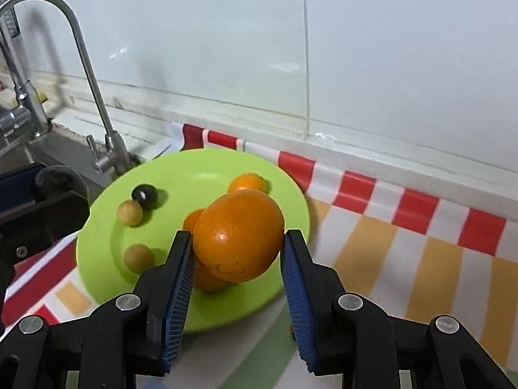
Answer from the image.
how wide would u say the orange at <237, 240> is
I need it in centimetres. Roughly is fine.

~3 centimetres.

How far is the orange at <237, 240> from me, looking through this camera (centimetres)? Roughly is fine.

~10 centimetres.

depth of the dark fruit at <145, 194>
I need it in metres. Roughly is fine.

~0.32 metres.

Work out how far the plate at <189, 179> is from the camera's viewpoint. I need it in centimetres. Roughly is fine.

~36 centimetres.

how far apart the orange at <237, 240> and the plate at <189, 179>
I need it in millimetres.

~259 millimetres.

